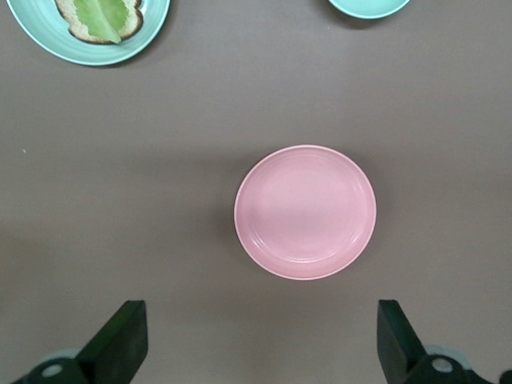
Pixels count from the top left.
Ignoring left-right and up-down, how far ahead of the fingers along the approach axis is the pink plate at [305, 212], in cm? About 40.1cm
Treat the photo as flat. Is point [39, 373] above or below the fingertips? Below
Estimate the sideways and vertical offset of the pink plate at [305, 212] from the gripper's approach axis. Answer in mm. Right 35mm, down 48mm
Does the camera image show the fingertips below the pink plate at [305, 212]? Yes
